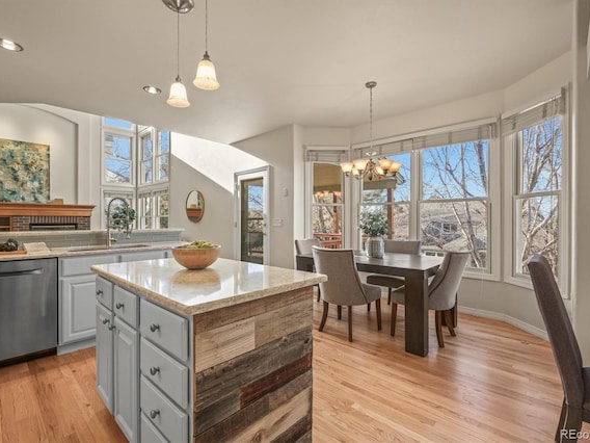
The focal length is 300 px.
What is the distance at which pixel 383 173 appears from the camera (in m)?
3.41

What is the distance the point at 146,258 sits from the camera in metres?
3.15

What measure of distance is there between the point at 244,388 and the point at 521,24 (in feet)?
10.4

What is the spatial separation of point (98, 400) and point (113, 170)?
28.3 ft

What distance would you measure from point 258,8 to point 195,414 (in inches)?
97.2

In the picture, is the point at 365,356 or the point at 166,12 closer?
the point at 166,12

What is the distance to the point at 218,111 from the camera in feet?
13.7

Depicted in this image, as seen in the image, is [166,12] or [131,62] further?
[131,62]

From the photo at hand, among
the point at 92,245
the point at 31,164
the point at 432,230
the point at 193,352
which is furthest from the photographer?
the point at 31,164

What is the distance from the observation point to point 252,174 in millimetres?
5488

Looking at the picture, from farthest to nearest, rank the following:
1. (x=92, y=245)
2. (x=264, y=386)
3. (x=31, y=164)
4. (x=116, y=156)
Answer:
(x=116, y=156), (x=31, y=164), (x=92, y=245), (x=264, y=386)

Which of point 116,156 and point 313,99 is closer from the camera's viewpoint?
point 313,99

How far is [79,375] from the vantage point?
2.27 metres

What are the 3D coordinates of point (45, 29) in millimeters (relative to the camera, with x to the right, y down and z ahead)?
(-1972, -1513, 2341)

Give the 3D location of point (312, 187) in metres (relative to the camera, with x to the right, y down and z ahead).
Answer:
(0.28, -0.55, 4.86)

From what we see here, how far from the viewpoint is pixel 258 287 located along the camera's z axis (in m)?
1.30

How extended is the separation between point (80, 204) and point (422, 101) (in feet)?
27.0

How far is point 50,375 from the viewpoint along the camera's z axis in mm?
2269

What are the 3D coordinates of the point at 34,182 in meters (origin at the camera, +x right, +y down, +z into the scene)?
(-6.21, -0.93, 7.08)

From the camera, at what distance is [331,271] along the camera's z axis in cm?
292

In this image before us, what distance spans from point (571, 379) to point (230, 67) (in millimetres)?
3332

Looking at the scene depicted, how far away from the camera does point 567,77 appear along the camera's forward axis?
2708 mm

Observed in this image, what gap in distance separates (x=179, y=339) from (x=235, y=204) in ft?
15.9
